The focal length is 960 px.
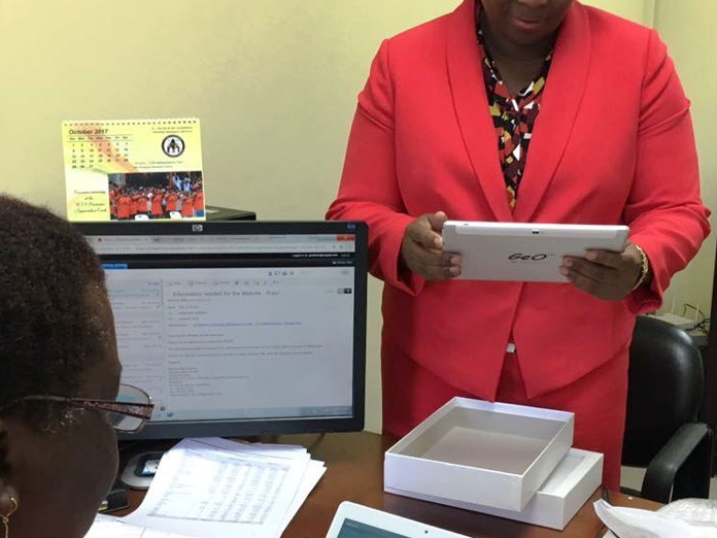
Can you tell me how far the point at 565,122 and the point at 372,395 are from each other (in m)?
1.35

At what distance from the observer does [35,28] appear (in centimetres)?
197

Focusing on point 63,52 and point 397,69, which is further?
point 63,52

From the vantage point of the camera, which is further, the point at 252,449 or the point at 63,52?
the point at 63,52

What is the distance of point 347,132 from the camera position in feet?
8.75

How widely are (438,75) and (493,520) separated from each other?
0.73 metres

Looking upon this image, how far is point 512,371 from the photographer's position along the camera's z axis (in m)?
1.57

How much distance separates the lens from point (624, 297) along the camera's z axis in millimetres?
1508

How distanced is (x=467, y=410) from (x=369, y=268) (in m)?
0.28

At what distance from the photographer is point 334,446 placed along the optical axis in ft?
5.15

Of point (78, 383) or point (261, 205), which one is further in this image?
point (261, 205)

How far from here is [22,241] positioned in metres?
0.64

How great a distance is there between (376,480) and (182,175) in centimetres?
55

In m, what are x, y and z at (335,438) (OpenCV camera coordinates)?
(-0.04, 0.29, 1.61)

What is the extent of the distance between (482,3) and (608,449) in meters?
0.78

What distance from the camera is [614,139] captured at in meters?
1.54

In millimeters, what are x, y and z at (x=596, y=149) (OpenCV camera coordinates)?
(380, -189, 1526)

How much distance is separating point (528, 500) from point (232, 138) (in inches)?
55.1

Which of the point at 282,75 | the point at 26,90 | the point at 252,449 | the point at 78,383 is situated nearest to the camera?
the point at 78,383

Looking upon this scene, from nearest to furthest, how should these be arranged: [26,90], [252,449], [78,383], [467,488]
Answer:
1. [78,383]
2. [467,488]
3. [252,449]
4. [26,90]

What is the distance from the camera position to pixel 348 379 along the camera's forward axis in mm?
1479

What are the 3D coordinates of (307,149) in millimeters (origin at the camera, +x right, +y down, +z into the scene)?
(-135, -317, 2579)

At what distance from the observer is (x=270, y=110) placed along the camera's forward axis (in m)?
2.47
